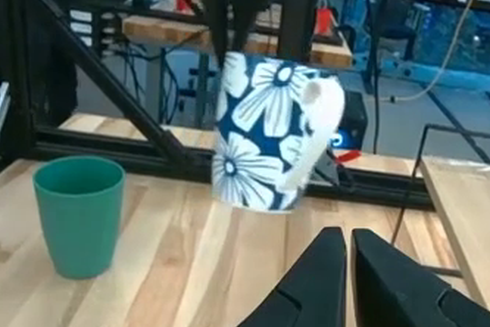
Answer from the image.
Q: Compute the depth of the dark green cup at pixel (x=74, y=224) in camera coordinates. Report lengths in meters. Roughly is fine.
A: The depth of the dark green cup at pixel (x=74, y=224) is 0.43 m.
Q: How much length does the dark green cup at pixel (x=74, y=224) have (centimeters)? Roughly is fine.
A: The maximum extent of the dark green cup at pixel (x=74, y=224) is roughly 12 cm.
